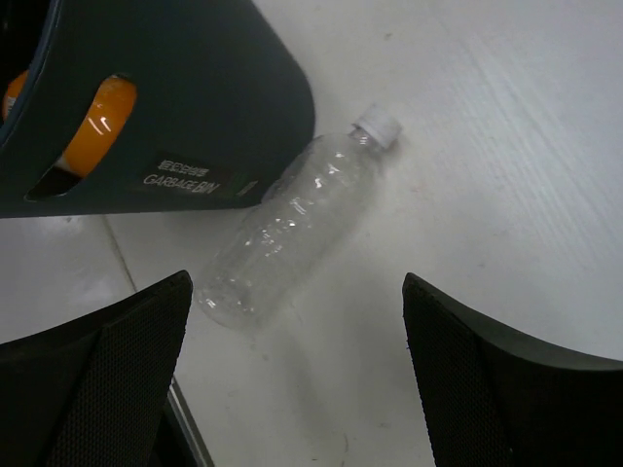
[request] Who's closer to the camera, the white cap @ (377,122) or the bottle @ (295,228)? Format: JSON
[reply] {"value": "white cap"}
